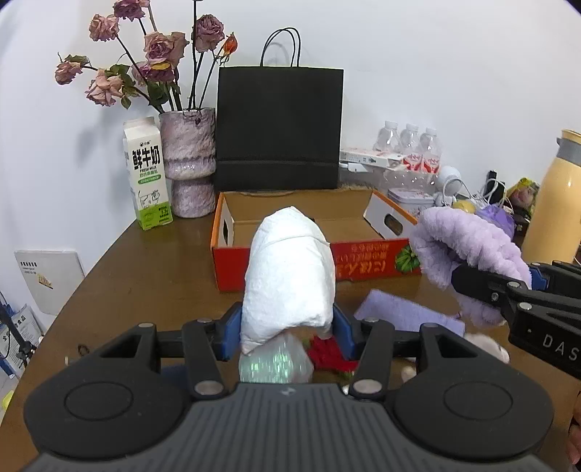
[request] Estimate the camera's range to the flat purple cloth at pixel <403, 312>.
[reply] approximately 322mm
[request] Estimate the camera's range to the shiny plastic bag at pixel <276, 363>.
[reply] approximately 201mm
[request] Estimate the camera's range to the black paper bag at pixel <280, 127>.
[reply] approximately 514mm
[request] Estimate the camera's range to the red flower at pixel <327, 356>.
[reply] approximately 237mm
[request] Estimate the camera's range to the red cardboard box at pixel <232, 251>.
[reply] approximately 329mm
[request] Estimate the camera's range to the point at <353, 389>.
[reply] approximately 59mm
